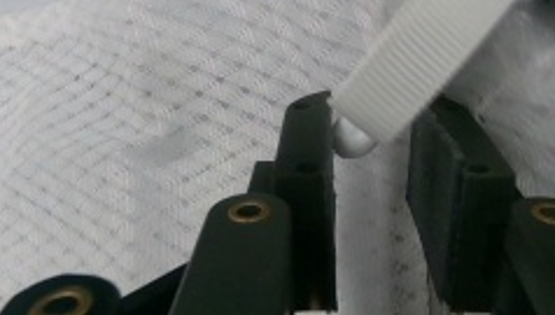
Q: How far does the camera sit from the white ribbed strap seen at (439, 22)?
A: 3.5in
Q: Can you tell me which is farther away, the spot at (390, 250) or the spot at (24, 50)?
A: the spot at (24, 50)
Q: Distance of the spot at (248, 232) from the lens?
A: 3.0in
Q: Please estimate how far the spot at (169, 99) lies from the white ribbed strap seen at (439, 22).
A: 4.5in
